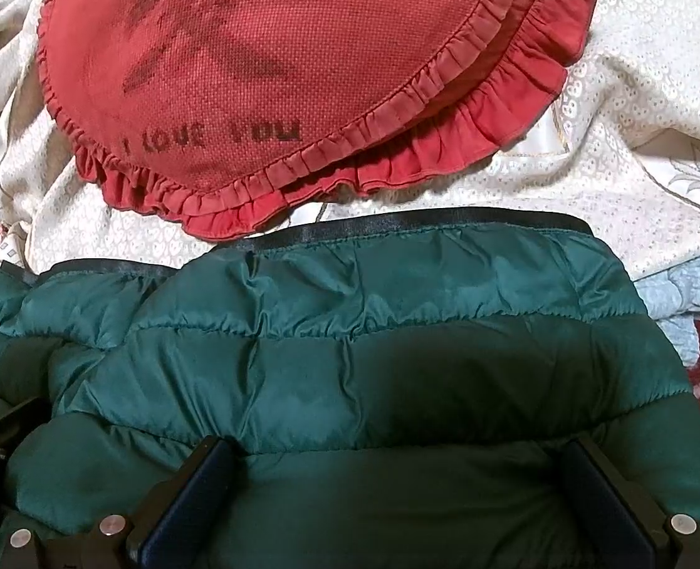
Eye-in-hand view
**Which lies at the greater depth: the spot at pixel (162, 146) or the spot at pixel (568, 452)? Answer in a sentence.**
Of the two, the spot at pixel (162, 146) and the spot at pixel (568, 452), the farther is the spot at pixel (162, 146).

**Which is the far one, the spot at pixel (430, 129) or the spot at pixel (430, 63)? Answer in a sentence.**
Between the spot at pixel (430, 129) and the spot at pixel (430, 63), the one lying at greater depth is the spot at pixel (430, 129).

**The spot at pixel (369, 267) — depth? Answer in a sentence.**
The distance between the lens and the spot at pixel (369, 267) is 14 cm.

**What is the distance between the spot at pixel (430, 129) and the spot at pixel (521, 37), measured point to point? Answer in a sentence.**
The distance of the spot at pixel (430, 129) from the spot at pixel (521, 37) is about 10 cm.

